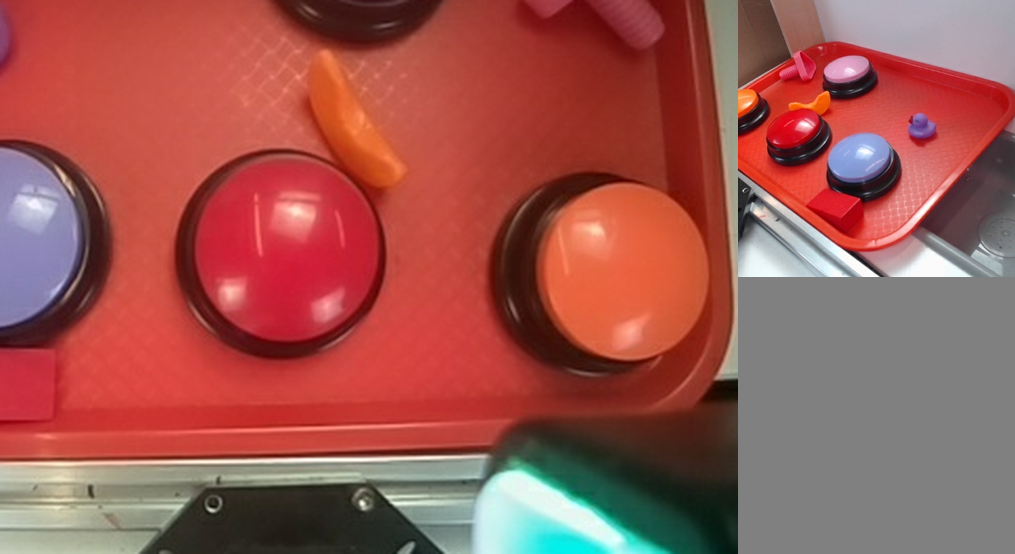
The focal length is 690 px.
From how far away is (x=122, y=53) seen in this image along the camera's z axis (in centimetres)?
28.7

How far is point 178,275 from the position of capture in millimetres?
279

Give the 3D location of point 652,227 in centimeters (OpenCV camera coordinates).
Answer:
(11.4, -2.0, 29.8)

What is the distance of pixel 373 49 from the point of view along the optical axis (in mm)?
310

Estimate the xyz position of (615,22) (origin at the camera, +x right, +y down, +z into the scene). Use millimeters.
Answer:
(109, -112, 323)

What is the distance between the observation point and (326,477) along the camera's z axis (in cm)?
28.5

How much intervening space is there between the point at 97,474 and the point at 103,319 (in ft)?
0.212

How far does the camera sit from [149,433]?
27.0 cm

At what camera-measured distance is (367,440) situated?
28.8 cm

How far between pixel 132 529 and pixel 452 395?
0.146 m

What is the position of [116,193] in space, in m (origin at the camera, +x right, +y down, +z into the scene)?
(-0.106, -0.036, 0.281)

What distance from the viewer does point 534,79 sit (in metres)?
0.324

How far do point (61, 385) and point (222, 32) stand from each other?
0.168 m

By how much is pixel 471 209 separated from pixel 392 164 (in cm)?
4.6

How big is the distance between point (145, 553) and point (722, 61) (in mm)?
338

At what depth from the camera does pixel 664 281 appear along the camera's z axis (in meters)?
0.298

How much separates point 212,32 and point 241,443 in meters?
0.178

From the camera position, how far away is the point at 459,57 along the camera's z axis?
0.318 m
